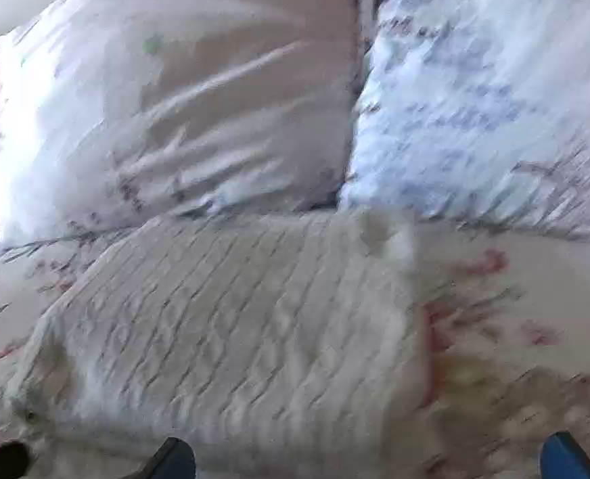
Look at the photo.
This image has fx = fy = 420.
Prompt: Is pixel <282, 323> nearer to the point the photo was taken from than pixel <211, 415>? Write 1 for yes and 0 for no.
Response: 0

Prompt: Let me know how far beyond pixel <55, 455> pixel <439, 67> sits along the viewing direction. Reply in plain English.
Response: Looks like 0.142 m.

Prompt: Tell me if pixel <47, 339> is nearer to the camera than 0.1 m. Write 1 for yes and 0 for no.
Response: 0

